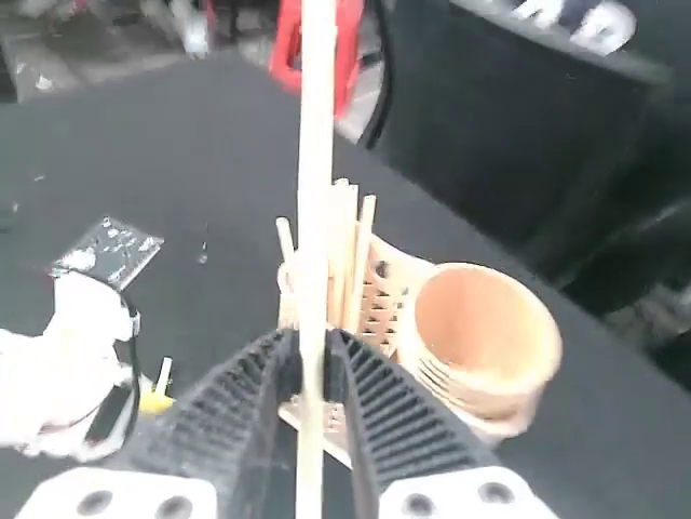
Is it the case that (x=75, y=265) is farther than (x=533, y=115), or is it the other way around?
(x=533, y=115)

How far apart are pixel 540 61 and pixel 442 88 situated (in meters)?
0.121

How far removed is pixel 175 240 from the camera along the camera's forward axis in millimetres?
457

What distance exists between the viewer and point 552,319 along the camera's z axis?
0.464 metres

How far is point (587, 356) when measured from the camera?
446 millimetres

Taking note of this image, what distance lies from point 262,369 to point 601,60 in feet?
1.599

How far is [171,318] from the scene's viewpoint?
1.342ft

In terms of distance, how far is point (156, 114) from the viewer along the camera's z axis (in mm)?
560

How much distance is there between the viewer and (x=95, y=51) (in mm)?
1718

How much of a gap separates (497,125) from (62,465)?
20.64 inches

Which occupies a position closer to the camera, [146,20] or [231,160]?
[231,160]

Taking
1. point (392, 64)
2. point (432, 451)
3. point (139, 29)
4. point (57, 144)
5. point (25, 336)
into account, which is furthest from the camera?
point (139, 29)

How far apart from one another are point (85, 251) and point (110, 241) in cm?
2.2

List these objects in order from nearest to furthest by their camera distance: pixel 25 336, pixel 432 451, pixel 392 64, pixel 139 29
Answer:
1. pixel 432 451
2. pixel 25 336
3. pixel 392 64
4. pixel 139 29

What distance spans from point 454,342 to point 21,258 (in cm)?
36.7

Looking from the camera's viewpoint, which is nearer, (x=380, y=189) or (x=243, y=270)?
(x=243, y=270)

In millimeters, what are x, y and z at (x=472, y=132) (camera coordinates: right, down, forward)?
(160, -144, 592)

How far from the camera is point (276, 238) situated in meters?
0.475

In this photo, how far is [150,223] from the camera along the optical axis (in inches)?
18.30

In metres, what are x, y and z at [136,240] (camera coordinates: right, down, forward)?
(-0.186, -0.011, 0.451)

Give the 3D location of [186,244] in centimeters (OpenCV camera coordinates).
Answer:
(-14.2, -0.7, 45.5)

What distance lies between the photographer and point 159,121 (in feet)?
1.813

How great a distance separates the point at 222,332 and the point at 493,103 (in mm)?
385
